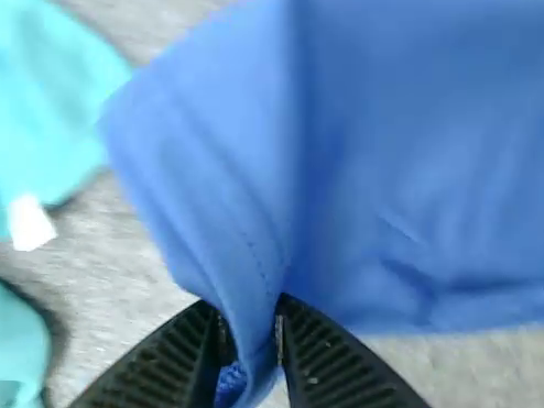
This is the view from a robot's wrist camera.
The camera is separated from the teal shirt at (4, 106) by 6.9 in.
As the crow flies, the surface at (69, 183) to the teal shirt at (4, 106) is 1.3 in.
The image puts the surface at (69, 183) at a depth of 7.3 in.
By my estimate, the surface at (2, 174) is 7.2 in from the camera.
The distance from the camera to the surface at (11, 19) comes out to 6.4 in.
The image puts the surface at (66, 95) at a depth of 6.8 in.
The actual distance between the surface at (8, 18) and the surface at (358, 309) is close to 5.8 in.
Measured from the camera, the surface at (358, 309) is 6.5 in away.
